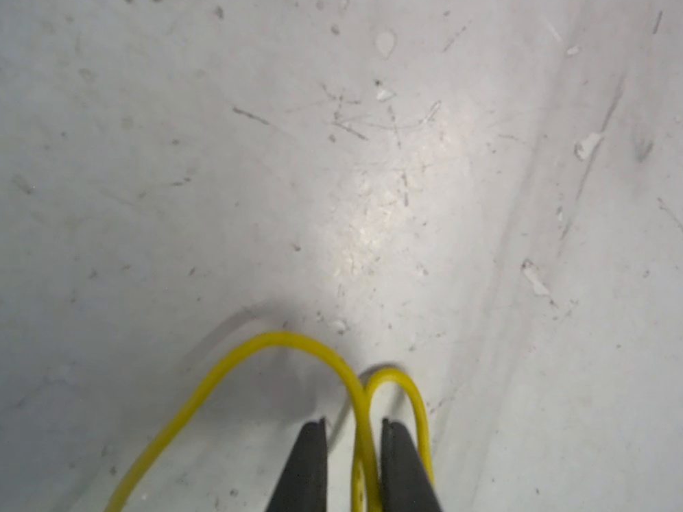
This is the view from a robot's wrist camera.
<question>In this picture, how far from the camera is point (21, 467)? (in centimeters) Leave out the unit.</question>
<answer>9.6</answer>
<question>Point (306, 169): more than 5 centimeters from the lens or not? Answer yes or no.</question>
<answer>yes</answer>
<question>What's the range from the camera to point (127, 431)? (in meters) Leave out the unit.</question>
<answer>0.100</answer>
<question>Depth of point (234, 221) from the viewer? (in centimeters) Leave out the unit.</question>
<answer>9.0</answer>
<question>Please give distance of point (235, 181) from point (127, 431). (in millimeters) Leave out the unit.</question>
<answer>52</answer>
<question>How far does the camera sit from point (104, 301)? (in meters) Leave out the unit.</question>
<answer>0.089</answer>
